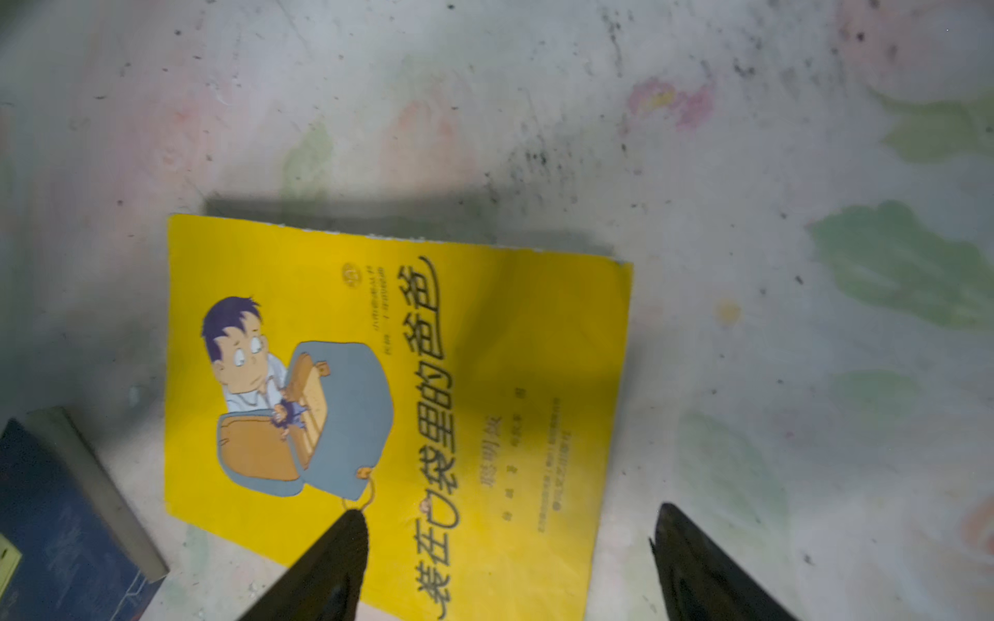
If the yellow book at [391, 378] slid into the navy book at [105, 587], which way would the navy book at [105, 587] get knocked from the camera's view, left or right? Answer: left
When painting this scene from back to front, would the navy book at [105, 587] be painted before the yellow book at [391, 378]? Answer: yes
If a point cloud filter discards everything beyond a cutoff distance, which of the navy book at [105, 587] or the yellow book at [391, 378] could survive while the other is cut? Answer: the yellow book
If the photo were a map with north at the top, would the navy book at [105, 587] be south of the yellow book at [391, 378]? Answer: yes
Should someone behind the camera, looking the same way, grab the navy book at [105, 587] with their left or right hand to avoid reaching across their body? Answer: left
